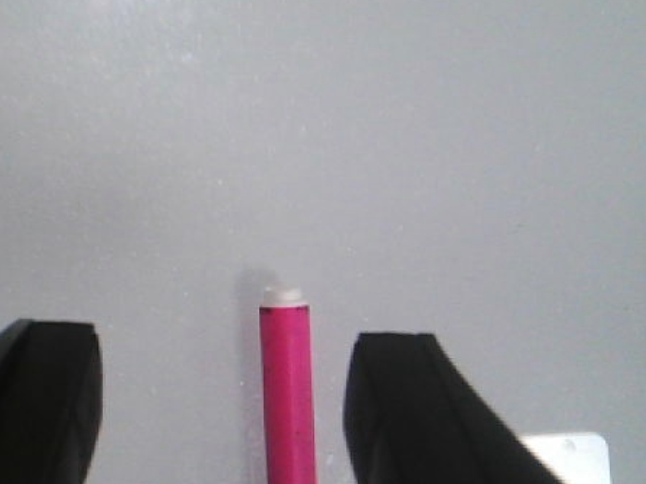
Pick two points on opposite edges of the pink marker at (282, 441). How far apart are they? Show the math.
Physical size ≈ 1.4 cm
Opposite edges: (266, 442), (313, 440)
Apparent size = √((313 − 266)² + (442 − 440)²) = 47 px
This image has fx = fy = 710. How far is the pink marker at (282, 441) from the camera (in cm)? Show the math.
Distance = focal length × physical size / apparent size = 710 × 1.4 / 47 = 21.1 cm
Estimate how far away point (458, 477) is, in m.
0.081
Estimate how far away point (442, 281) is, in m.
0.232
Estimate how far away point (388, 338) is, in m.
0.113
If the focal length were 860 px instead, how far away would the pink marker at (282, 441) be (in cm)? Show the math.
Distance = focal length × physical size / apparent size = 860 × 1.4 / 47 = 25.6 cm
